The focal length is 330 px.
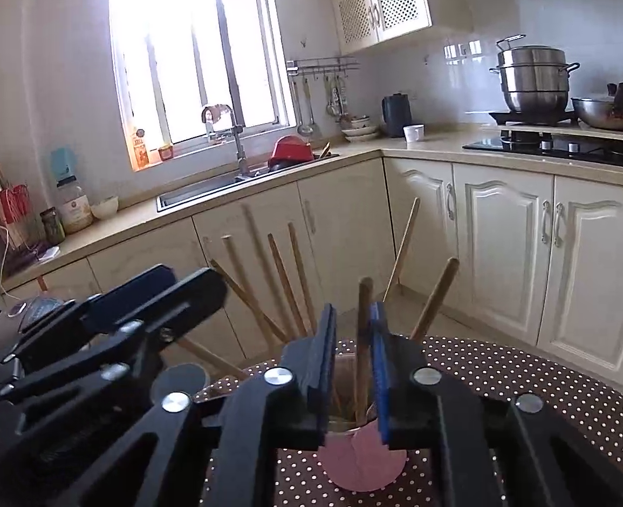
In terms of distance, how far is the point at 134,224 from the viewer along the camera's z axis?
3.505 ft

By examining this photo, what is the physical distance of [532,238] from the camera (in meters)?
0.892

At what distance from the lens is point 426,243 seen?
1.393m

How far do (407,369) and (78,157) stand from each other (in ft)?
5.755

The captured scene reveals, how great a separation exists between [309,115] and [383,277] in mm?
1006

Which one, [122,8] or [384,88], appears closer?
[122,8]

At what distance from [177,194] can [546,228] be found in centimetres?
145.4

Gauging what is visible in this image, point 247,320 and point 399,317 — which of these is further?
point 399,317

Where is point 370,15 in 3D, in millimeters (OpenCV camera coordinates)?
(281, -1263, 1426)

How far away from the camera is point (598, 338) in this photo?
0.744m

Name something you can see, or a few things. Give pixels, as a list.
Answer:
- wall [54, 58]

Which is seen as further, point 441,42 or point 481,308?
point 441,42

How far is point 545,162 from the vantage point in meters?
0.755

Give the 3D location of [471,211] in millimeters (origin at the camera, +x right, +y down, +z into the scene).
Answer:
(575, -146, 1097)

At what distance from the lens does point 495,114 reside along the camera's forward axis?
3.231ft

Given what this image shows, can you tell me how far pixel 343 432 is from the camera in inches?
7.83

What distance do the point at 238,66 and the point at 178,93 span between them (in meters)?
0.383

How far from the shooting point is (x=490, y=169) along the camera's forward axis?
0.949 m
